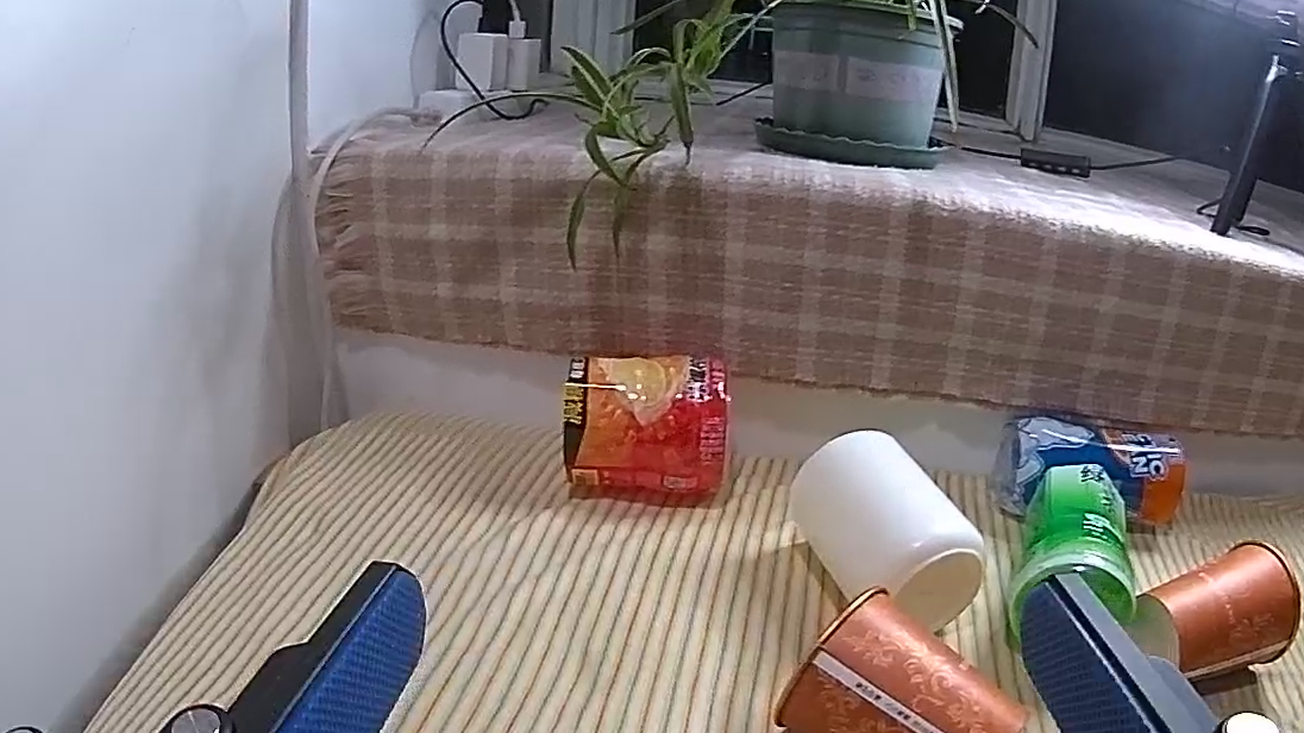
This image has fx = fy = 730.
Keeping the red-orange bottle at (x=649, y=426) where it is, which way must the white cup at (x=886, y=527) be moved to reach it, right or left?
Left
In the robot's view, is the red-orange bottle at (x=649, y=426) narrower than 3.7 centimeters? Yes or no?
No
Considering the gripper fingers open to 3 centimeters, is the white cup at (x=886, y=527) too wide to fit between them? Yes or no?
Yes
